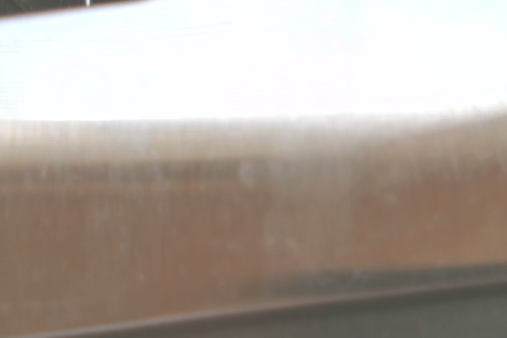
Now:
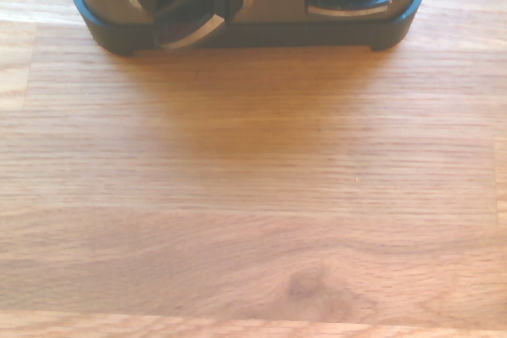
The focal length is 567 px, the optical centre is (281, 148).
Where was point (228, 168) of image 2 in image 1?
out of view
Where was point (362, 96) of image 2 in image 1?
out of view
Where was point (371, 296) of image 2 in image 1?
out of view
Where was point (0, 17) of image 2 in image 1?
out of view
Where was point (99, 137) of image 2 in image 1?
out of view
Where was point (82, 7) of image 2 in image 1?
out of view
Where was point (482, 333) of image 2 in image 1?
out of view
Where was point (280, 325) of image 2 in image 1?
out of view
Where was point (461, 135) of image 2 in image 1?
out of view
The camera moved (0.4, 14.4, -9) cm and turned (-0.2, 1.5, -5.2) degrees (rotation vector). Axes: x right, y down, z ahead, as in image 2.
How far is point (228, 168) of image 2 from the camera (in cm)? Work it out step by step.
Same point in image 1: out of view, so can't triangulate
Depth by eye ≈ 29.4 cm
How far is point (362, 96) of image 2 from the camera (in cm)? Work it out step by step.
Same point in image 1: out of view, so can't triangulate
Depth by eye ≈ 30.8 cm
